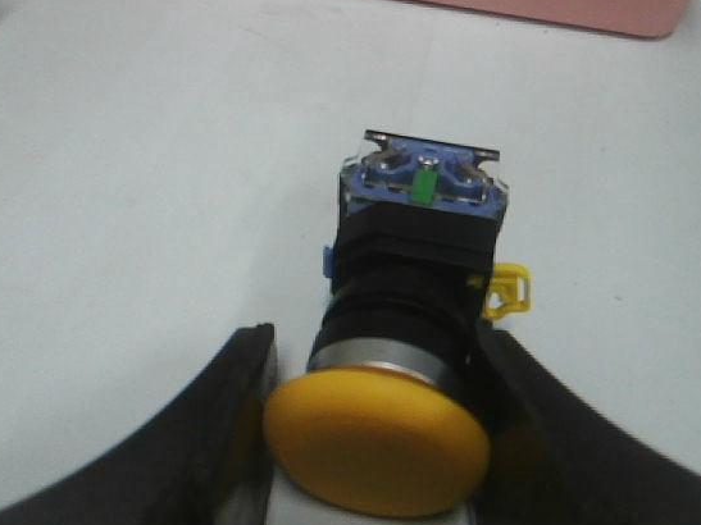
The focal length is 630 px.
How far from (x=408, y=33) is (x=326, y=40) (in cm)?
3.1

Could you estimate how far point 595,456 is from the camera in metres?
0.077

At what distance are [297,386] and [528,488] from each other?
0.124 ft

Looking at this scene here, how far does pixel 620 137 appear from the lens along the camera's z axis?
195mm

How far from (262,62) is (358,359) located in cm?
14.8

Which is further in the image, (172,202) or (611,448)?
(172,202)

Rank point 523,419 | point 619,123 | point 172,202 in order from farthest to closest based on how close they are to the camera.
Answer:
1. point 619,123
2. point 172,202
3. point 523,419

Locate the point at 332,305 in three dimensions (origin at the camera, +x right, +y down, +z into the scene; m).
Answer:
(-0.003, 0.008, 0.116)

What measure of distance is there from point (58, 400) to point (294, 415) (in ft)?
0.206

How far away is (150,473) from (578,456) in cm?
5.0

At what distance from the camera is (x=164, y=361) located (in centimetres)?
14.3

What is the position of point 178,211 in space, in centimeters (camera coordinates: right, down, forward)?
(-4.6, -1.4, 17.2)

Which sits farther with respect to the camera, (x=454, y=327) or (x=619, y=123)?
(x=619, y=123)

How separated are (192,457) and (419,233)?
0.059 m

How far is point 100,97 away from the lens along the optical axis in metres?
0.204

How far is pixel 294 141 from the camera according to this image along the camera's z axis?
0.192 m

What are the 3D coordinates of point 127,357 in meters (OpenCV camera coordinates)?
(-0.049, 0.021, 0.143)

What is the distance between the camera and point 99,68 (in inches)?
8.46

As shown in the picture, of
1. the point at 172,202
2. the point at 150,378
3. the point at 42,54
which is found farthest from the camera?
the point at 42,54

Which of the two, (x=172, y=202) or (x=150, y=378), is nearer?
(x=150, y=378)

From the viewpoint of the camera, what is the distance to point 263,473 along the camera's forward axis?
0.385ft

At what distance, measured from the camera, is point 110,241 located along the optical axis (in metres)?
0.165

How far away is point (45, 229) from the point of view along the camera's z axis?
16.7cm
